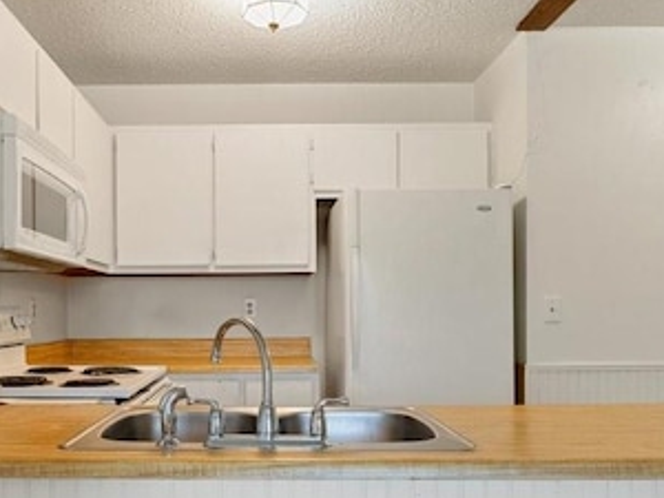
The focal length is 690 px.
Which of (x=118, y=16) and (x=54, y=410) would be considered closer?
(x=54, y=410)

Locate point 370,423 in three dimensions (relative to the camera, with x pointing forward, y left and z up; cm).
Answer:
(169, -9, -44)

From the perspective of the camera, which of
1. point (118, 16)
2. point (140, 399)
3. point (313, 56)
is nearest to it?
point (140, 399)

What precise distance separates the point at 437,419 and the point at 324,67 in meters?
2.26

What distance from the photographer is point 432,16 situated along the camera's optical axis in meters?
2.92

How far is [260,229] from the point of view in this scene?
3.30 meters

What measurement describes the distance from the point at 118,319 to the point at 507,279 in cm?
196

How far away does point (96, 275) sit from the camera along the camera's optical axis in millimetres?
3475

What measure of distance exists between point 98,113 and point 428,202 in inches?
63.8

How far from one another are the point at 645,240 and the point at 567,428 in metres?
1.90

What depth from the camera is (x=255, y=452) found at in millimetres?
1134

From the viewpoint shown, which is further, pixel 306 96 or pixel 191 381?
pixel 306 96

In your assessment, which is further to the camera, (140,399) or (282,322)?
(282,322)

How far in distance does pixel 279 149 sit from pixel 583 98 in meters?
1.33

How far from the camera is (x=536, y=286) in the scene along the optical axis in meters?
3.04

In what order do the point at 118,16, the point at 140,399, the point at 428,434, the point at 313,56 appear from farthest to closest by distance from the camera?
the point at 313,56 > the point at 118,16 > the point at 140,399 > the point at 428,434

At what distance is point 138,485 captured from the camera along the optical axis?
1078 mm

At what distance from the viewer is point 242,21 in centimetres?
288

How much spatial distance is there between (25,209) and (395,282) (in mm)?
1490

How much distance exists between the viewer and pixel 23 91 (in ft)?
6.70

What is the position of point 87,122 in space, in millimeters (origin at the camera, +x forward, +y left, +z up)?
(2860, 1022, 519)

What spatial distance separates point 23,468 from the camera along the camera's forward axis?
3.41 ft

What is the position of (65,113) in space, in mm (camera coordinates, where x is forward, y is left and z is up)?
(2519, 983, 491)
